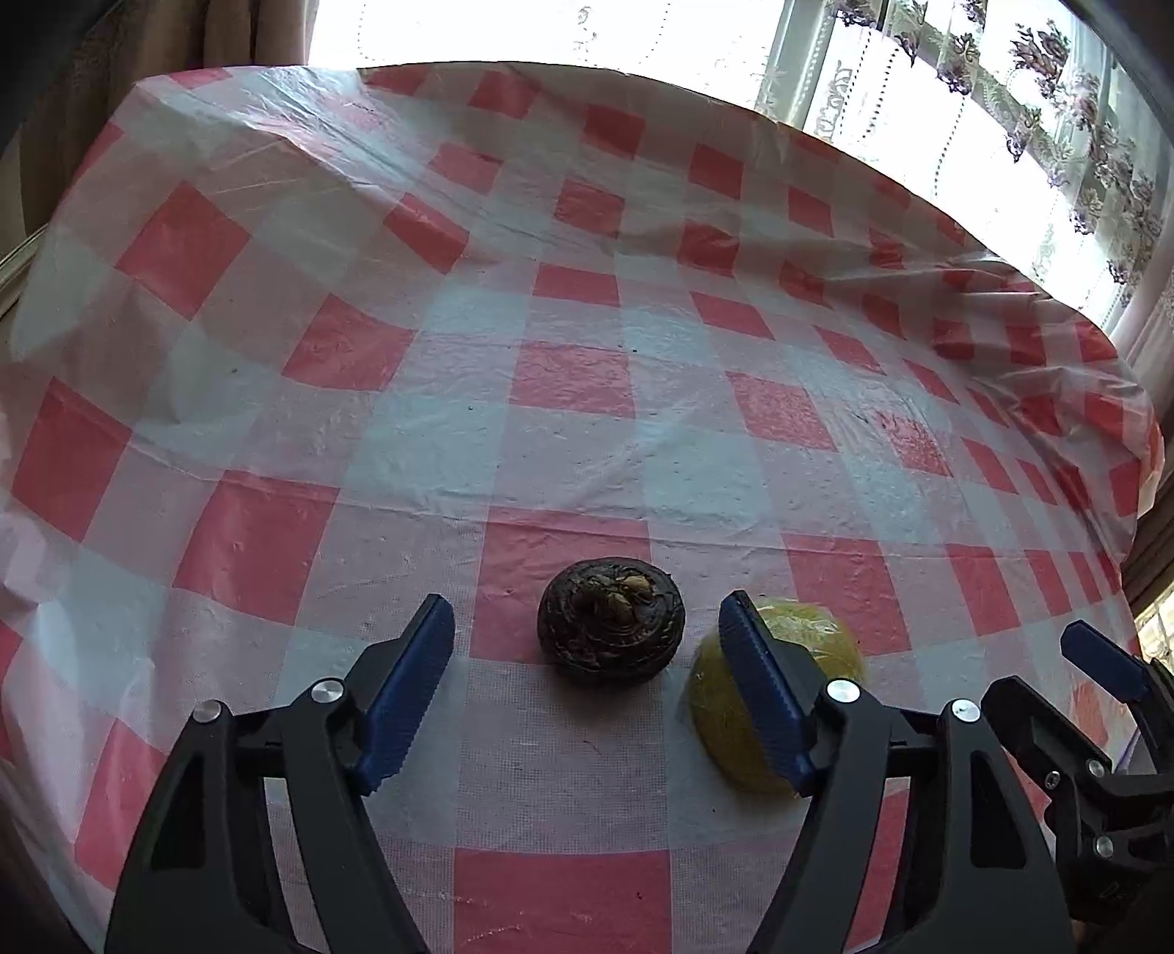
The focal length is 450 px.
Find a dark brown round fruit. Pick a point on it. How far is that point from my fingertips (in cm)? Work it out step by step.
Where the fingertips would meet: at (588, 605), depth ≈ 13.1 cm
Dark brown round fruit: at (610, 621), depth ≈ 11.4 cm
Ahead = object depth - fingertip depth = 11.4 - 13.1 = -1.7 cm
Right of the fingertips ≈ 0.6 cm
Down from the fingertips ≈ 0.0 cm
Total distance = sqrt(ahead^2 + right^2 + down^2) = sqrt((-1.7)^2 + 0.6^2 + 0.0^2) = 1.8 cm
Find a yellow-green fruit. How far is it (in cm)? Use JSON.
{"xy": [829, 632], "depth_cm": 11.3}
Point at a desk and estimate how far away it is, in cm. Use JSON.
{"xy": [573, 410], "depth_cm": 19.8}
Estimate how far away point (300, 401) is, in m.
0.17
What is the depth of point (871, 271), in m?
0.40
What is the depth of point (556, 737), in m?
0.11
